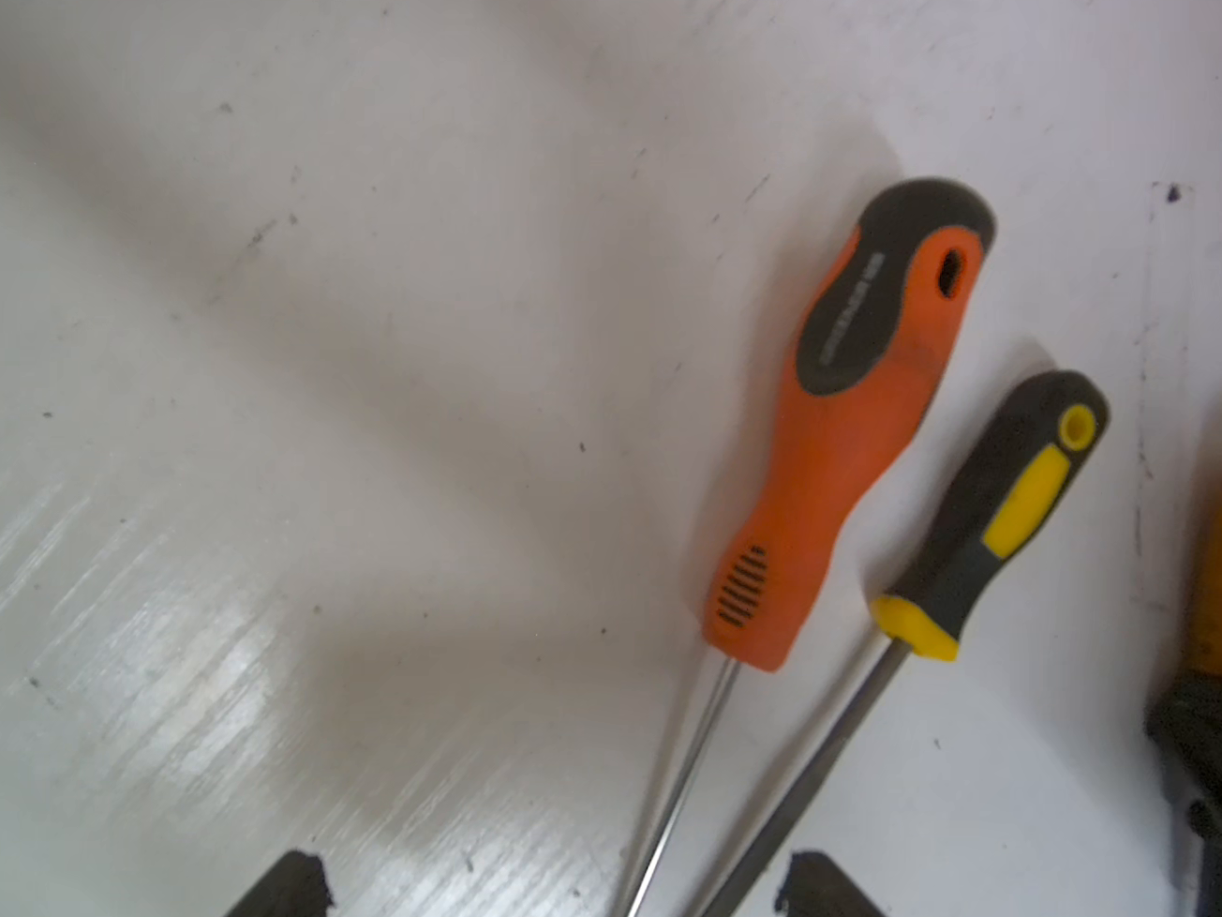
Q1. Is the orange-black handle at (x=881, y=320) farther from the left or right edge of the photo?
A1. left

Q2. To back away from the orange-black handle, should the gripper move toward the right or left side of the image?
A2. left

